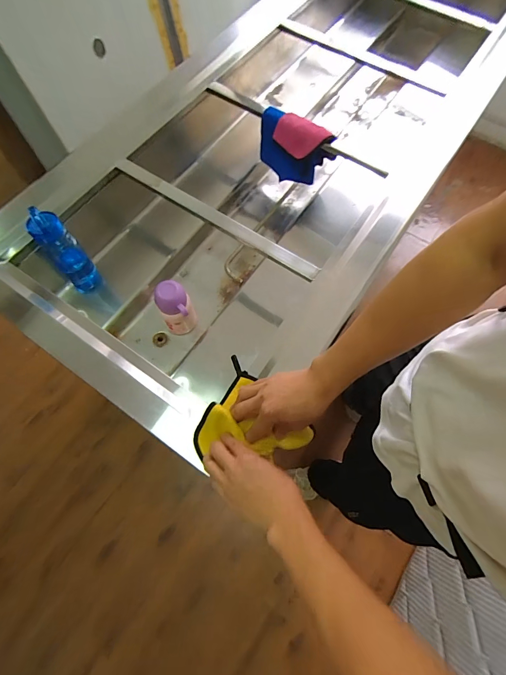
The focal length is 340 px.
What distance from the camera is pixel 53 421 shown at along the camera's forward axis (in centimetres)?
136.2

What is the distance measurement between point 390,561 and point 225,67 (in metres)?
1.632

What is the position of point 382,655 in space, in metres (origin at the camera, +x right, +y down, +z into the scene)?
(0.103, 0.253, 0.269)

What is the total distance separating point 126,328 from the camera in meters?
0.828

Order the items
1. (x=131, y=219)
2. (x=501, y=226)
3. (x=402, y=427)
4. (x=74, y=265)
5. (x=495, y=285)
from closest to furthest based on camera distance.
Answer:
(x=501, y=226), (x=495, y=285), (x=402, y=427), (x=74, y=265), (x=131, y=219)

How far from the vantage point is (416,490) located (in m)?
0.417

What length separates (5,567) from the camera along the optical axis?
4.045ft

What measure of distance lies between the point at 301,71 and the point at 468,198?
4.049 ft

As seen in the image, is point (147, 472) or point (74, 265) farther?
point (147, 472)

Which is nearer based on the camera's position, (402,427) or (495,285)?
(495,285)

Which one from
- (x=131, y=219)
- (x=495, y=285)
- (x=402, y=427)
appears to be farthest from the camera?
(x=131, y=219)

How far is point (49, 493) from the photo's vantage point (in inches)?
51.88

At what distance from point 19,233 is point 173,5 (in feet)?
4.660

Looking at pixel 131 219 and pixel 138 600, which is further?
pixel 138 600

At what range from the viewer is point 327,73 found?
123.5 centimetres

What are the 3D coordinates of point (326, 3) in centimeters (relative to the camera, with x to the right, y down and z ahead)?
(25.0, -114.1, 115.7)

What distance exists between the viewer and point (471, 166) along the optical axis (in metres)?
1.879

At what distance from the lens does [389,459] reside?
45.7 centimetres

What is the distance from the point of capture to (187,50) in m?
1.628

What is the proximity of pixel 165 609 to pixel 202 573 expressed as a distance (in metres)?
0.171

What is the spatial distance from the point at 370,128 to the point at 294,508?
1.225 metres

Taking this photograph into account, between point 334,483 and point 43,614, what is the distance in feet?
3.609

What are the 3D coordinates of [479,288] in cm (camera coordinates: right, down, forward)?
(22.9, -4.9, 34.1)
